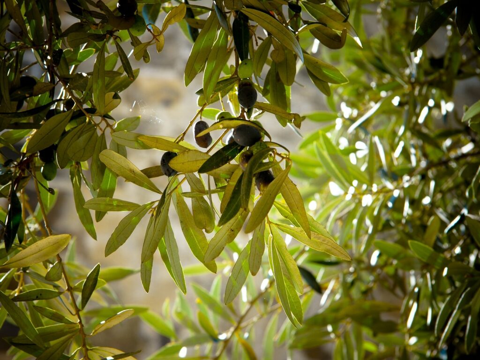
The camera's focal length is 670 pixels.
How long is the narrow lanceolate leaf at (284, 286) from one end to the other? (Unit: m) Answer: 0.061 metres
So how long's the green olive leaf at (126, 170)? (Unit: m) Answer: 0.048 metres
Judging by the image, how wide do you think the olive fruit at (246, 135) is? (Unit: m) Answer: 0.013 metres
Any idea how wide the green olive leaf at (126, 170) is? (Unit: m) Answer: 0.011 metres
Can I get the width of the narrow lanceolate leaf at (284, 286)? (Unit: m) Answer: 0.011 metres
